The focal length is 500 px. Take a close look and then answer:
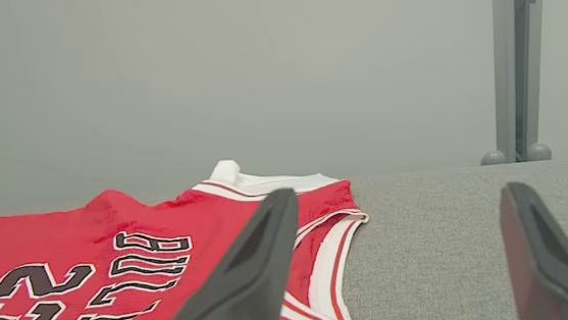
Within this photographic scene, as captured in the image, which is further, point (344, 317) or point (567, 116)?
point (567, 116)

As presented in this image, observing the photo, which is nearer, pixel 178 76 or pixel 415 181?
pixel 415 181

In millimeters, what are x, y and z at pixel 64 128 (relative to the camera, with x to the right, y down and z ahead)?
(-327, -50, 847)

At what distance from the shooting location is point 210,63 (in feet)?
2.509

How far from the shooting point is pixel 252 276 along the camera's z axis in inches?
3.36

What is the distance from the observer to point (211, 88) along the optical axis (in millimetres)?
784

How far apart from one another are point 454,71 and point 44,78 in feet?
1.977

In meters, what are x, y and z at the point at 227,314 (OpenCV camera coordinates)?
(-0.008, 0.023, 0.080)

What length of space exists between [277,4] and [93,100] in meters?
0.316

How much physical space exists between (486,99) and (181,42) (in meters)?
0.461

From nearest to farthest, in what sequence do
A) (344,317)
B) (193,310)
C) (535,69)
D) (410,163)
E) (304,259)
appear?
(193,310) → (344,317) → (304,259) → (535,69) → (410,163)

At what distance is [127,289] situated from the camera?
1.252ft

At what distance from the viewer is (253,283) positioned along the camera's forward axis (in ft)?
0.279

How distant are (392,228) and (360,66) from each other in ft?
1.326

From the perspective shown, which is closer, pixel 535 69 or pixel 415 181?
pixel 415 181

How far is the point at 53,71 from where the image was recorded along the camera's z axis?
80.3cm

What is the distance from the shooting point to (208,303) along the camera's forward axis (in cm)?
8.2

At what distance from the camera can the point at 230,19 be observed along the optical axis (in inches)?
28.75

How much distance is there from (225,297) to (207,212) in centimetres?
38.3

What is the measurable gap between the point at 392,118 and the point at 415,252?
1.455ft

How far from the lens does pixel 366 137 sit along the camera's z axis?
0.789 metres

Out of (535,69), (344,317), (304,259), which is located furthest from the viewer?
(535,69)

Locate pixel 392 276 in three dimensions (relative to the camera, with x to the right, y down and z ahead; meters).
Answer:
(0.071, 0.077, 0.332)
